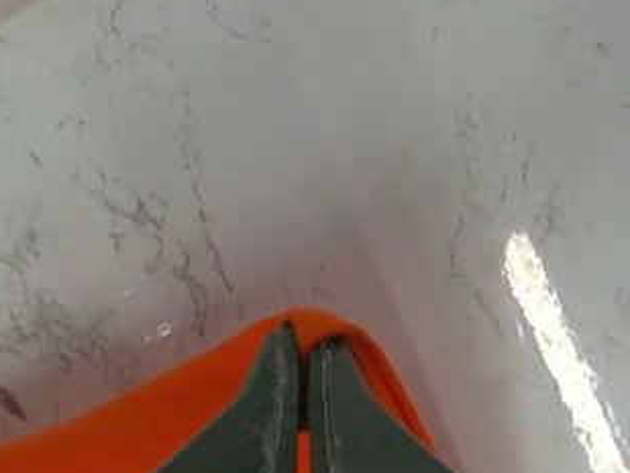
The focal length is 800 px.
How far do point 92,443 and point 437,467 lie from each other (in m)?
0.18

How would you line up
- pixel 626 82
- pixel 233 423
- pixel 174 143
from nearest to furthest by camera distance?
pixel 233 423 < pixel 626 82 < pixel 174 143

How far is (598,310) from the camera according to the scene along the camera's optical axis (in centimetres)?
21.2

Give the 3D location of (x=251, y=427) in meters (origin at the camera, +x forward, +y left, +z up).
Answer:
(0.098, 0.008, -0.024)

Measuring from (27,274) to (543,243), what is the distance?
149 mm

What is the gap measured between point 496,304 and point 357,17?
0.09 meters

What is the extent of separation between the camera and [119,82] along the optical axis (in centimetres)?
22.5

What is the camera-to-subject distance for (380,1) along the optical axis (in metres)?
0.21

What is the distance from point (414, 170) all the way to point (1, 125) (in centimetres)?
12.1

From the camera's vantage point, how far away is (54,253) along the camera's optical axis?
235 mm

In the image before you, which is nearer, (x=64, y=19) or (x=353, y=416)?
(x=353, y=416)

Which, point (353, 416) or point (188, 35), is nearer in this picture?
point (353, 416)

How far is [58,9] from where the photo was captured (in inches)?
8.87

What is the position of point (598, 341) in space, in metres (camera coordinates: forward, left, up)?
(0.214, -0.076, -0.028)

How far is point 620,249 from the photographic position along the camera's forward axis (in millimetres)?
210

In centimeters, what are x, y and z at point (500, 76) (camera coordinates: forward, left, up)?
(20.9, -4.9, 4.2)

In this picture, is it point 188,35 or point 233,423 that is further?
point 188,35

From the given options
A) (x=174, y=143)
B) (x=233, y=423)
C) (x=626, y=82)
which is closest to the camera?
(x=233, y=423)

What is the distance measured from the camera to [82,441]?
0.781 feet

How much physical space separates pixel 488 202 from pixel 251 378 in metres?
0.11

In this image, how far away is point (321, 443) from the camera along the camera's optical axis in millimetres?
94

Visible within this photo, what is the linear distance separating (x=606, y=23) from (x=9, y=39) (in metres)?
0.16

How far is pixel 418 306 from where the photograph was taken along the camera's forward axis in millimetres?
220
